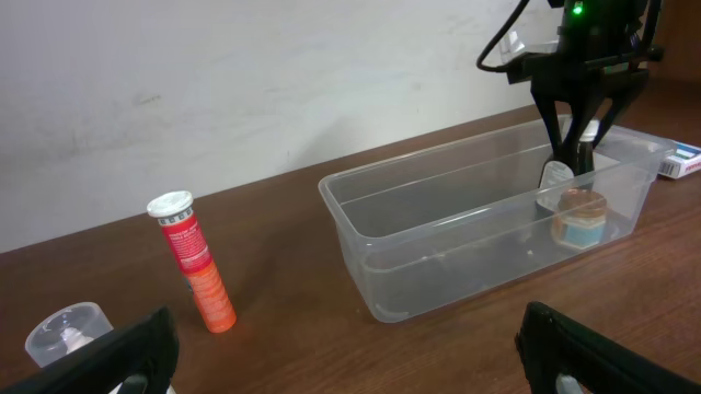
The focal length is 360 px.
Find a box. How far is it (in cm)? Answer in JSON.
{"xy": [444, 226], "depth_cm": 27.3}
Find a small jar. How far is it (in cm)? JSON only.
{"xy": [581, 218], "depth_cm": 33.3}
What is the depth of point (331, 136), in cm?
66.8
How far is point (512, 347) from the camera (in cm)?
27.8
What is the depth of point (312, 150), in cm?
66.5
